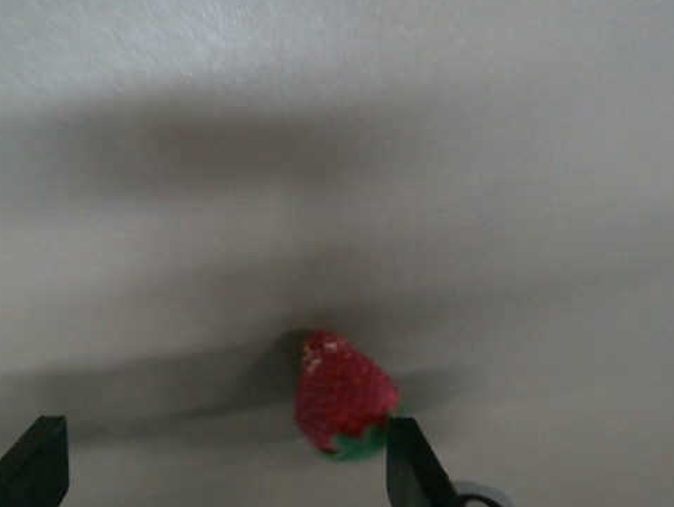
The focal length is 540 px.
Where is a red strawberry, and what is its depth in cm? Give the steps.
Location: (347, 397)
Edges: (324, 451), (358, 352)
Size in pixels = sqrt((358 - 324)**2 + (451 - 352)**2) = 105 px
Physical size ~ 2.8 cm
Depth = focal length * physical size / size in pixels = 540 * 2.8 / 105 = 14.4 cm
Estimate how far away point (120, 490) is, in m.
0.17
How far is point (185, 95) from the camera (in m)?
0.14
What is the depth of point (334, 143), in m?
0.15
